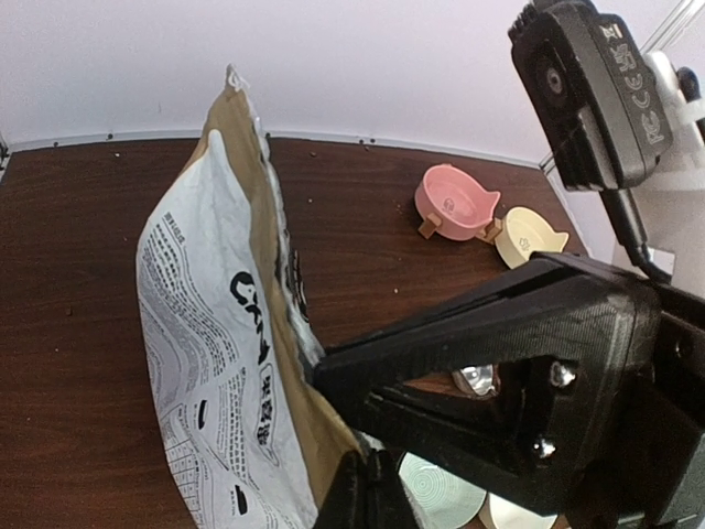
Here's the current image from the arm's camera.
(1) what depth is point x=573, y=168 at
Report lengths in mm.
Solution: 84 millimetres.
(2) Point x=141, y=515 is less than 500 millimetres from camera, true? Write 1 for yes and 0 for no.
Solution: 1
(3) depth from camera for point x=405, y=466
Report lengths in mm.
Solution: 358 millimetres.
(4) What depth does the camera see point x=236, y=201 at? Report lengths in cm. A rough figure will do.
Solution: 14 centimetres.
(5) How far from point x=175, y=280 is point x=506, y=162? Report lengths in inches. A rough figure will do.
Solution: 31 inches.
